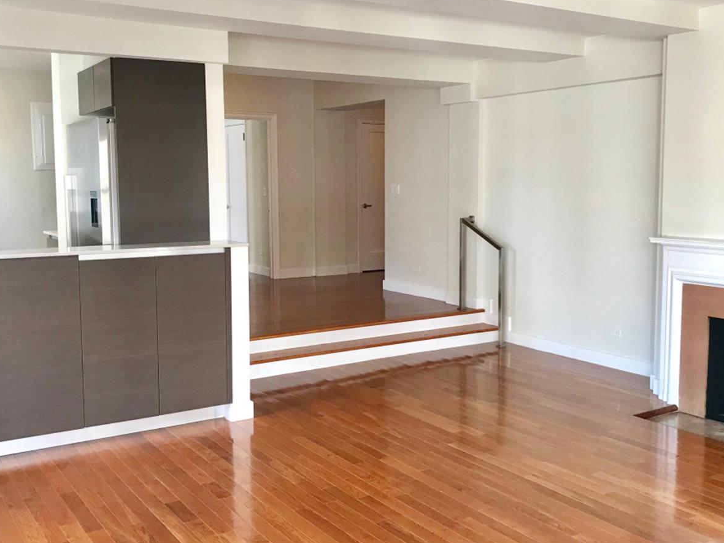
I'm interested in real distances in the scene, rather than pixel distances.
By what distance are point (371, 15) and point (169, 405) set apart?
2774 mm

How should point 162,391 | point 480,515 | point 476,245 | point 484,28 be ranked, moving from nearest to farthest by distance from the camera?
point 480,515 < point 162,391 < point 484,28 < point 476,245

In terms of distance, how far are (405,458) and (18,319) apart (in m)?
2.17

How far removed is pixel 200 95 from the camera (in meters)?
5.20

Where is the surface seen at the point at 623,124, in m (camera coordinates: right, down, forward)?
(1.98, -1.11, 5.64)

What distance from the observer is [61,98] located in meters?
6.17

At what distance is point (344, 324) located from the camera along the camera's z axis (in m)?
6.24

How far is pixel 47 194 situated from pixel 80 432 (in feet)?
13.6

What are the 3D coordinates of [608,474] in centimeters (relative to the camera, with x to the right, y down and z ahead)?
(124, 102, 374)

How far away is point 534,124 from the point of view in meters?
6.40

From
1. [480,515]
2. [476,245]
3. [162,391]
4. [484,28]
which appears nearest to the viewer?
[480,515]

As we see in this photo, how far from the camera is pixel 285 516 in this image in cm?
326

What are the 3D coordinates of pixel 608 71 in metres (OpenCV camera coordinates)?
(1.87, -1.52, 5.63)

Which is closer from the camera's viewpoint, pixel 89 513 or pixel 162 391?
pixel 89 513

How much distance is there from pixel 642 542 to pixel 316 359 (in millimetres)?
3119

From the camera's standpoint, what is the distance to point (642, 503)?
11.2 feet

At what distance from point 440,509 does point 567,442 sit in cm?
118

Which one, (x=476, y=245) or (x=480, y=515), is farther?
(x=476, y=245)

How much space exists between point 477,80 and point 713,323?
317cm

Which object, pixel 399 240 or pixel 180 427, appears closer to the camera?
pixel 180 427

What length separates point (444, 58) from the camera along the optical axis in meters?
6.70

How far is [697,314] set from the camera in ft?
15.9

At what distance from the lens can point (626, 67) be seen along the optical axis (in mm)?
5500
